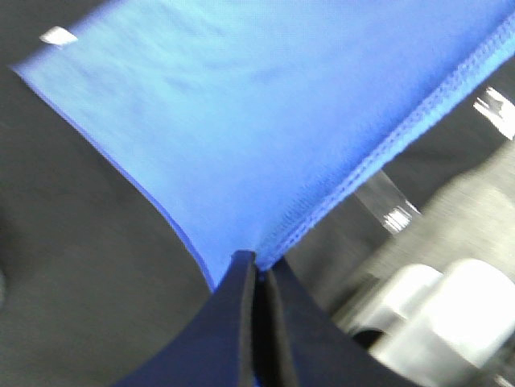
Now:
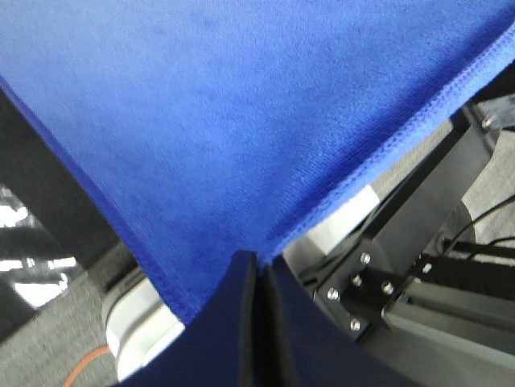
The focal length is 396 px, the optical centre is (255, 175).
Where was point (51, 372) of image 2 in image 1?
out of view
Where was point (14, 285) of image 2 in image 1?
out of view
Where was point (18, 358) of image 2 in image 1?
out of view
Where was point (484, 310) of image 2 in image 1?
out of view
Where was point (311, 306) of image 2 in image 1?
on the gripper
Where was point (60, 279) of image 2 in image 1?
out of view
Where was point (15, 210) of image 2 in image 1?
hidden
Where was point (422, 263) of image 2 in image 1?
out of view
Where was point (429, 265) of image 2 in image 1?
out of view
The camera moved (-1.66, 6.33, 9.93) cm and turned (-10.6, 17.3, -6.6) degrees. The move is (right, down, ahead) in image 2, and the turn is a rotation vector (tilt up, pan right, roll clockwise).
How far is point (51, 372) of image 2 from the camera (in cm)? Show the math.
In image 1: out of view, so can't triangulate
Estimated depth ≈ 88.6 cm
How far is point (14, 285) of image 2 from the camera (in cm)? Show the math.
In image 1: out of view, so can't triangulate
Estimated depth ≈ 29.9 cm
